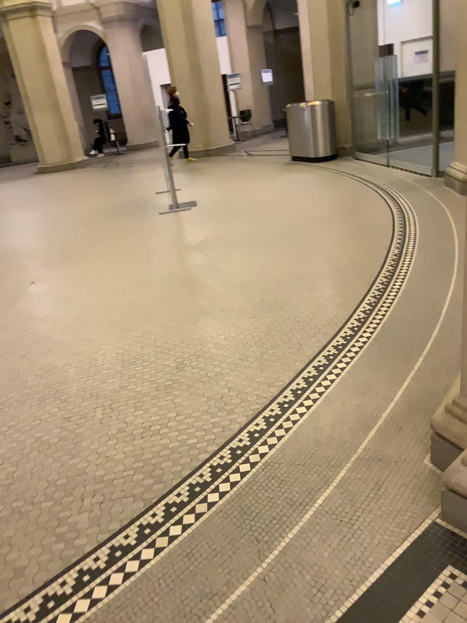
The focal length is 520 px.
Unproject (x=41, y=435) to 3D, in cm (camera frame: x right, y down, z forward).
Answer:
(-91, 62, 245)

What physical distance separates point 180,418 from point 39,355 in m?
1.35

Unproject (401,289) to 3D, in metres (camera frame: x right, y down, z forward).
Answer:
(1.15, -0.10, 3.52)

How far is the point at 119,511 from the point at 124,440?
447mm

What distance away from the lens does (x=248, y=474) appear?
6.61 feet

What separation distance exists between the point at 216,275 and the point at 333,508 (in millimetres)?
2745

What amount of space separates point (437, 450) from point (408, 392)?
0.48 metres

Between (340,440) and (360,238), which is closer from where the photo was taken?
(340,440)

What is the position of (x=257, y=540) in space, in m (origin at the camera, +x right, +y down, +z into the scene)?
(0.08, 0.78, 1.70)

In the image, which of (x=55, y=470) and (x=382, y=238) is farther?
(x=382, y=238)

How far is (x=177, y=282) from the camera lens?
14.0ft

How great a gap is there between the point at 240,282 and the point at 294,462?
2190mm

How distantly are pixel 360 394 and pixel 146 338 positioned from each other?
1.48 metres

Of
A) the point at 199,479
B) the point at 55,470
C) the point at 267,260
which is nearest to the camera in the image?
the point at 199,479

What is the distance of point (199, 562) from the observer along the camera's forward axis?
1.65 meters

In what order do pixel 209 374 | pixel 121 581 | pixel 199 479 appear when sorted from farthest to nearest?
pixel 209 374
pixel 199 479
pixel 121 581

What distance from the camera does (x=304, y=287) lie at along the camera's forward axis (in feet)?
12.4

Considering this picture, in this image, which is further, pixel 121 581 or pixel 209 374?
pixel 209 374

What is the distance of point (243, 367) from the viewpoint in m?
2.81

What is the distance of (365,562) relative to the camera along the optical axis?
1571 millimetres

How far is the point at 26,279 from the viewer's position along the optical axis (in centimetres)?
493

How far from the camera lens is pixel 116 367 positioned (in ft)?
9.85

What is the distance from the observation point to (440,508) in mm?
1699
